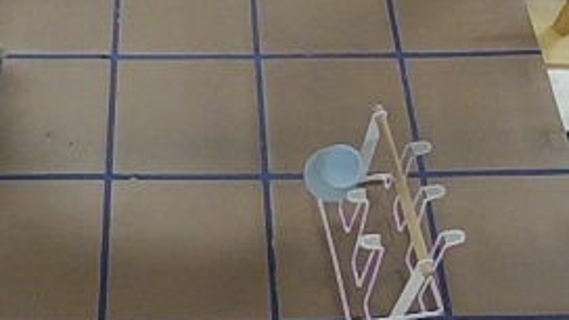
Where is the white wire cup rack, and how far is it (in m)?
(385, 258), 1.111 m
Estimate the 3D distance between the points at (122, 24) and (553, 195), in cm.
74.7
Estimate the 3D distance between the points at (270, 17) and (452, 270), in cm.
53.9
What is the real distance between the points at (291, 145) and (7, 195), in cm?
44.4
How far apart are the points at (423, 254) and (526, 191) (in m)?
0.347
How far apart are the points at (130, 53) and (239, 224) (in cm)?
37.2
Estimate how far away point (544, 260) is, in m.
1.103
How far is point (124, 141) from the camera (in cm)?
121.2
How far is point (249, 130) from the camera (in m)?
1.220
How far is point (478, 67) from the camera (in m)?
1.279
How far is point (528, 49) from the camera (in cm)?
129.9
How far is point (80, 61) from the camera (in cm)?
129.3
